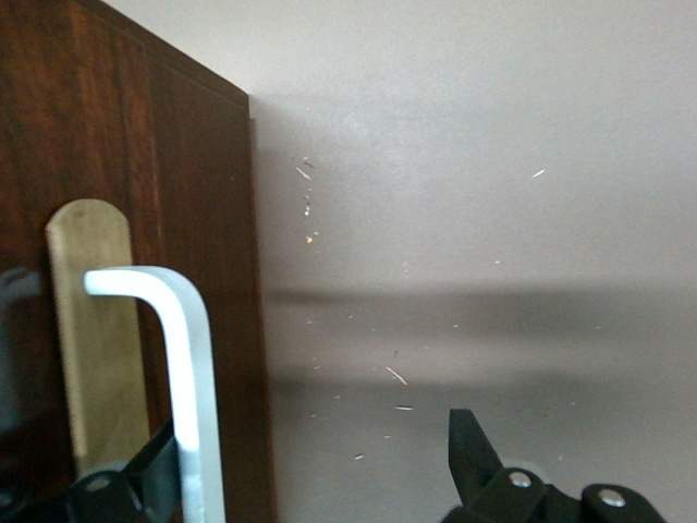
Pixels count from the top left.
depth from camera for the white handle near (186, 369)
roughly 0.124 m

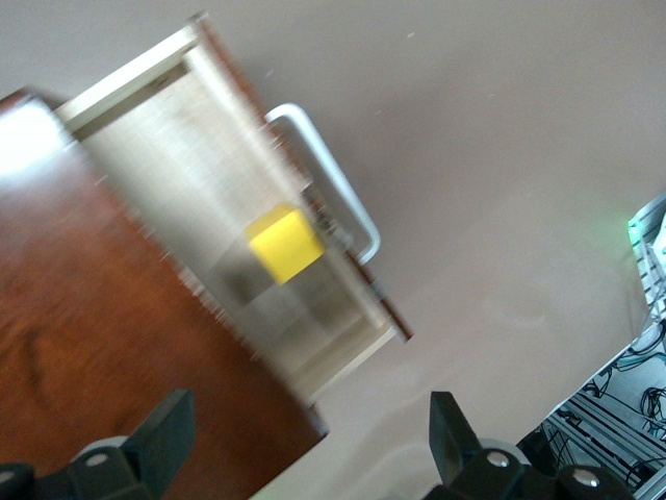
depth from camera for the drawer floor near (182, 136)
roughly 0.345 m

